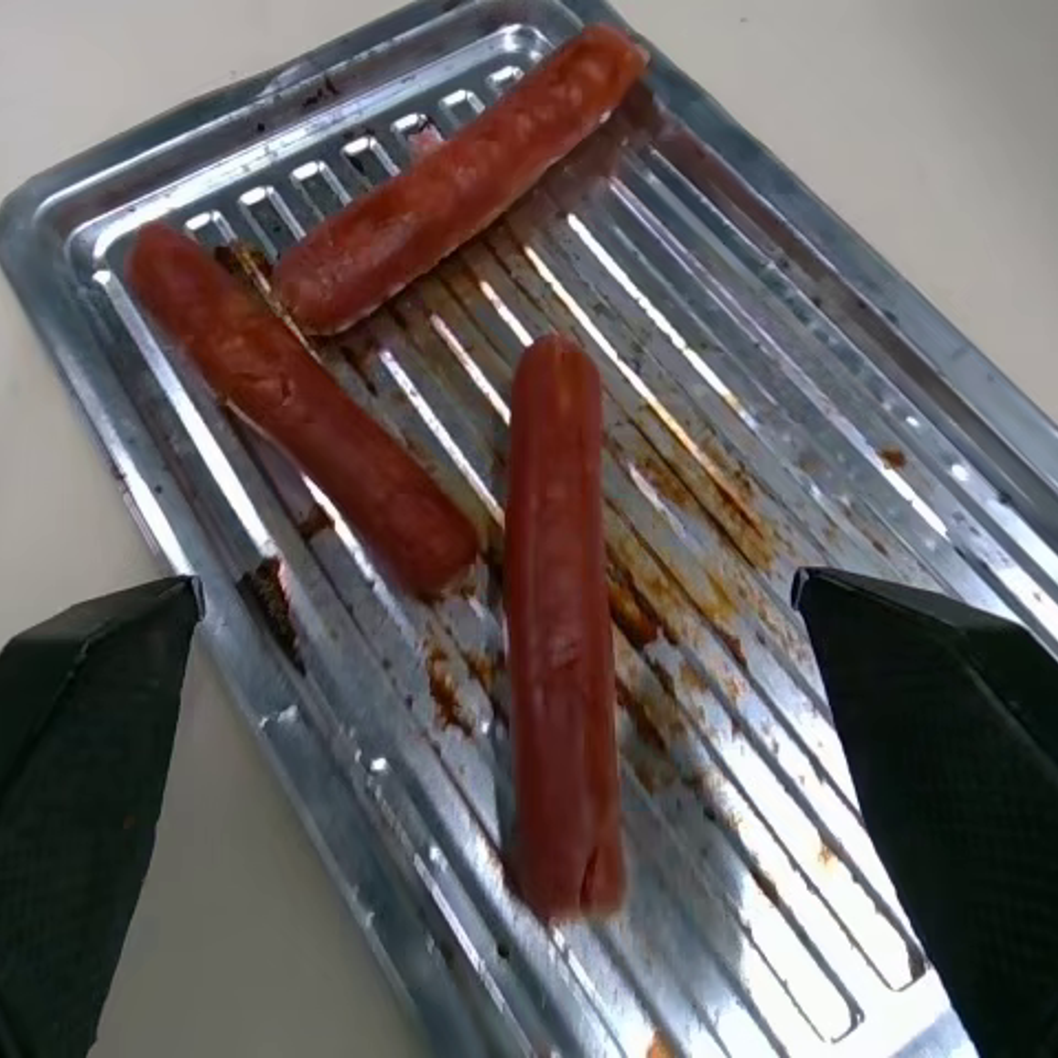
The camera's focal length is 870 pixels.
Guess the length of the sausage at <558, 640>. -> 9.8 cm.
From this photo, how wide is the sausage at <558, 640>? -> 1.6 cm.
Find the distance between the sausage at <558, 640> and the camera. -> 13.6 cm.
